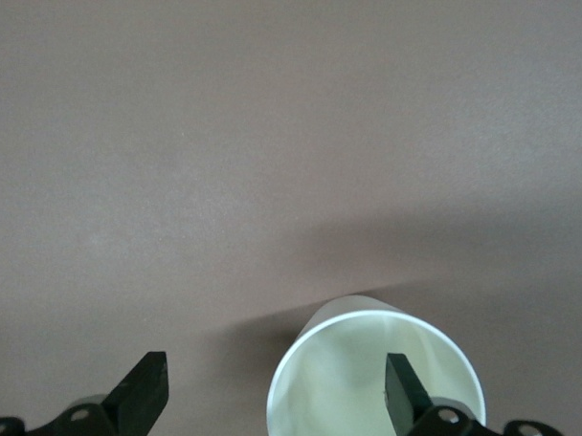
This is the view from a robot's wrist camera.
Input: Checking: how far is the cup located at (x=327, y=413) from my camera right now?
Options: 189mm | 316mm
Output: 189mm
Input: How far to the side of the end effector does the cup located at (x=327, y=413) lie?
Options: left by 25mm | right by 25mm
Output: right by 25mm
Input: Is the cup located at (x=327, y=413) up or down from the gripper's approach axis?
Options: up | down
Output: down
